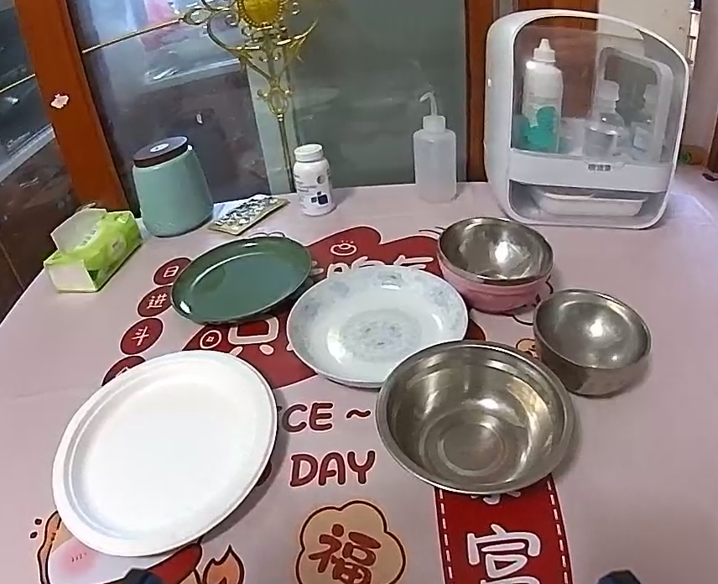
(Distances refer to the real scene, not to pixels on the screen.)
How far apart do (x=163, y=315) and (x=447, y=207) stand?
1.376 feet

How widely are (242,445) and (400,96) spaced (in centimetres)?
59.5

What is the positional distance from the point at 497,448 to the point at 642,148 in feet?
1.572

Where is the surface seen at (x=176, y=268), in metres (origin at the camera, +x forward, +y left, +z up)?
(0.692, 0.254, 0.041)

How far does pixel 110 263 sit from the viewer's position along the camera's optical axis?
0.703 m

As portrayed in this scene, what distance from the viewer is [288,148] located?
0.833 meters

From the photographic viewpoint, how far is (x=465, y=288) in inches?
19.95

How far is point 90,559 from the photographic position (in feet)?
1.134

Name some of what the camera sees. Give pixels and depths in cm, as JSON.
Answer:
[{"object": "patterned china plate", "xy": [378, 323], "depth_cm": 53.3}, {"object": "pink bowl", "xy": [494, 259], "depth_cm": 55.2}, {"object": "smaller steel bowl", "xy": [591, 339], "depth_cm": 44.6}, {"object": "green plate", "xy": [241, 279], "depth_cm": 63.2}, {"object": "large steel bowl", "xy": [476, 416], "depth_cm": 42.1}, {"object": "white plate", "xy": [164, 452], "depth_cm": 42.9}]

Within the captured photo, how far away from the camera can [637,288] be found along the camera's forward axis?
0.562 metres

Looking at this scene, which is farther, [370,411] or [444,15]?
[444,15]

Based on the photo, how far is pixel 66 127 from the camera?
29.89 inches

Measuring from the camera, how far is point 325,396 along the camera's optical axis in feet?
1.533

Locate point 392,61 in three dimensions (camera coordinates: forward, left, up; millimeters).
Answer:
(747, -48, 366)

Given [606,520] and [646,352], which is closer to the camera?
[606,520]

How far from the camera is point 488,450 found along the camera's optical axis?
0.398 m

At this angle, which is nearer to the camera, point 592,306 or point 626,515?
point 626,515

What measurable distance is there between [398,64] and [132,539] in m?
0.723
